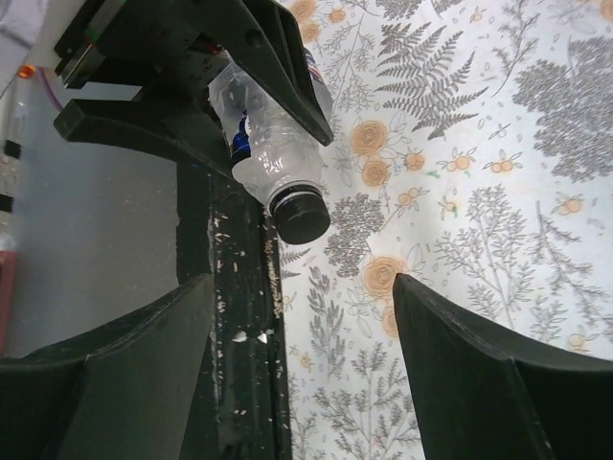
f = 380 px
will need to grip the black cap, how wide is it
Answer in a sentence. For the black cap, the width is 2.8cm.
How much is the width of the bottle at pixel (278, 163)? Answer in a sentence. The bottle at pixel (278, 163) has a width of 4.9cm.
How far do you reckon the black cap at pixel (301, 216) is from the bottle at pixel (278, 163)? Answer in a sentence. The Euclidean distance from the black cap at pixel (301, 216) to the bottle at pixel (278, 163) measures 3.6cm.
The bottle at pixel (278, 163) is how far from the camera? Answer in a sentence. The distance from the camera to the bottle at pixel (278, 163) comes out to 20.8cm.
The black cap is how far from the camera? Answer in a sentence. From the lens, the black cap is about 19.4cm away.
